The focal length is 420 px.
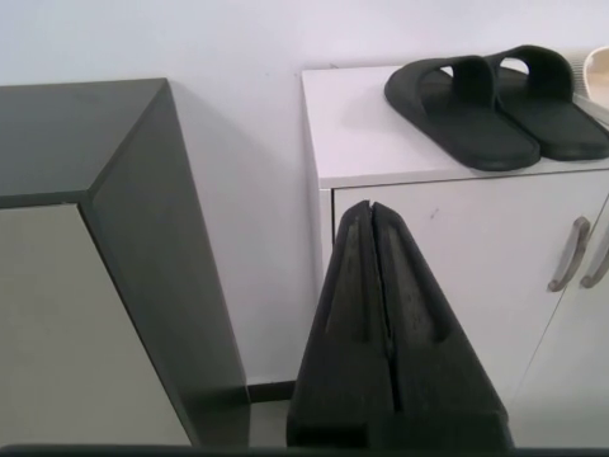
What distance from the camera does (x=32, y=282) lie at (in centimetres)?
41.4

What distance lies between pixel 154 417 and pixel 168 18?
0.539 m

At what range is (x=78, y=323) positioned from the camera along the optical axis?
45.3 centimetres

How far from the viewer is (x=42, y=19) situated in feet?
1.851

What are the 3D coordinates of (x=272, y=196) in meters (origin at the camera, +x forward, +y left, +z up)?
(0.748, 0.056, 0.057)

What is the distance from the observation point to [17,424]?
568 millimetres

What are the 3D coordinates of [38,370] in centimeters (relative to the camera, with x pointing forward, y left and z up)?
(50.2, 30.8, -16.5)

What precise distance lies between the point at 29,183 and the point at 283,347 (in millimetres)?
764

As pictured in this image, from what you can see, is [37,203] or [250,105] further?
[250,105]

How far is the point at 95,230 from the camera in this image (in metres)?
0.383

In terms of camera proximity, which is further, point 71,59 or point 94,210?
point 71,59

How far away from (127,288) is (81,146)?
6.09 inches

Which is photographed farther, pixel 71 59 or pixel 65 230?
pixel 71 59

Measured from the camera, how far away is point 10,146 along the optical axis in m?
0.447

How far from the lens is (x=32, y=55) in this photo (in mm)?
592

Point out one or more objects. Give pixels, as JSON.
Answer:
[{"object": "handles", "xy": [572, 253]}]

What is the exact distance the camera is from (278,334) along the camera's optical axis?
3.322 ft

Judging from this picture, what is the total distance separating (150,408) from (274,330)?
454mm
